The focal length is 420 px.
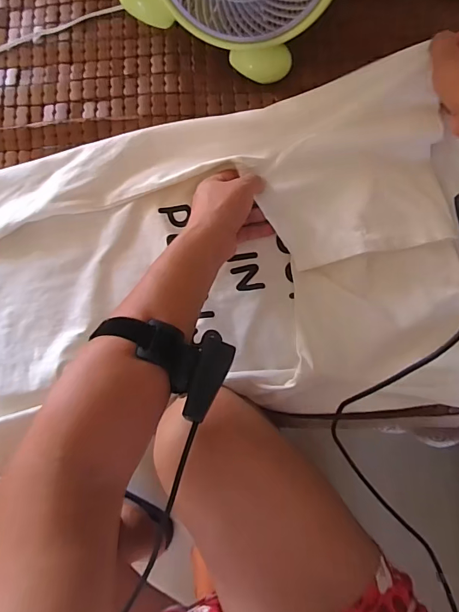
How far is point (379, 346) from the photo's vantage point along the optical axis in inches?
19.47

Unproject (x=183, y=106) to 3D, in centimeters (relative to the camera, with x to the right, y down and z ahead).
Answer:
(-5.9, -25.6, 50.8)

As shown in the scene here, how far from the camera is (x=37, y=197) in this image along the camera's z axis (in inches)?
19.28

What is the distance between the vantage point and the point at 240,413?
468 mm

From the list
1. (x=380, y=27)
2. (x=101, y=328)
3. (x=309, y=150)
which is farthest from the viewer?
(x=380, y=27)

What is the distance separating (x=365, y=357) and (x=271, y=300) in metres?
0.13

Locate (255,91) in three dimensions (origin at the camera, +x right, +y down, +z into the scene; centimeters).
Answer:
(3.4, -27.7, 51.4)

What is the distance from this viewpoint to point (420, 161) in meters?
0.48

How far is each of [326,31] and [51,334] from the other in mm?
510

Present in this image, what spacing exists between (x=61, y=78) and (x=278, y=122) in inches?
11.49

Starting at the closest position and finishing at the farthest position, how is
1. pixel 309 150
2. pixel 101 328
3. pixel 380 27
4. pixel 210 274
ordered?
pixel 101 328, pixel 210 274, pixel 309 150, pixel 380 27

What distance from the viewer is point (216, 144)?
18.92 inches

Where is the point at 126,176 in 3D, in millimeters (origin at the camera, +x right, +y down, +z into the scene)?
(-125, -158, 491)

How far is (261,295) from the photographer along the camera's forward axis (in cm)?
49.9

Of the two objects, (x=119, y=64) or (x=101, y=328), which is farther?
(x=119, y=64)

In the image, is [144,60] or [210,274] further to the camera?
[144,60]

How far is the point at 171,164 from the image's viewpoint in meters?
0.49

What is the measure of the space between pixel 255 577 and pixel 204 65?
0.58 m

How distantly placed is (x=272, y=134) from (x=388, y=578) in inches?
18.93

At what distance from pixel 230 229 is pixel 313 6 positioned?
25.9cm

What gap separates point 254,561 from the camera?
1.486 ft

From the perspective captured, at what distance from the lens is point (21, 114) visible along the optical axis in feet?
1.68
